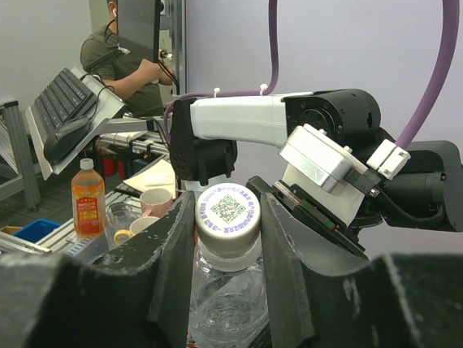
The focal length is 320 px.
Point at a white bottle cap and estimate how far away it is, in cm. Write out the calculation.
Position in the image: (227, 211)
Opposite edges: (228, 183), (228, 257)
Span in the image = 257 − 183 = 74 px
Physical span ≈ 3.2 cm
Distance from the camera = focal length × physical span ÷ span in the image = 320 × 3.2 ÷ 74 = 13.8 cm
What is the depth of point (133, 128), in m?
0.798
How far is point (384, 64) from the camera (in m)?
0.612
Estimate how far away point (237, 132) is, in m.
0.386
